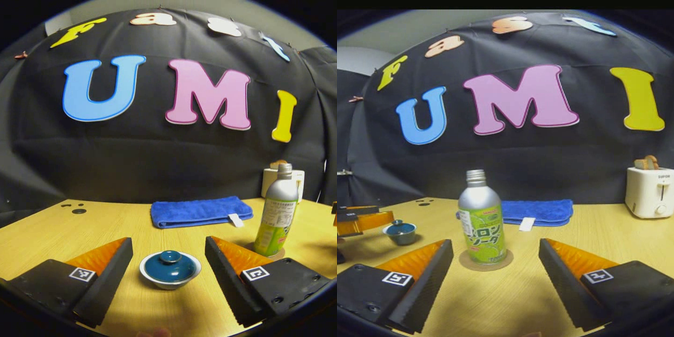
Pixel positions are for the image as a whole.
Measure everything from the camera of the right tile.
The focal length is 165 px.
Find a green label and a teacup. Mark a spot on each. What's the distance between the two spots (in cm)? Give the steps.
Green label: pixel (481, 224), depth ≈ 22.0 cm
Teacup: pixel (401, 231), depth ≈ 31.5 cm
Gap across the image ≈ 20.2 cm
Depth gap = 31.5 − 22.0 = 9.5 cm
Distance = √(gap across the image² + depth gap²) = √(20.2² + 9.5²) = 22.3 cm
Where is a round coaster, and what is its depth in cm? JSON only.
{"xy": [487, 267], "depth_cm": 23.9}
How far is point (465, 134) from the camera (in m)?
0.565
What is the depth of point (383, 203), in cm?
77.2
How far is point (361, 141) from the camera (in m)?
0.627
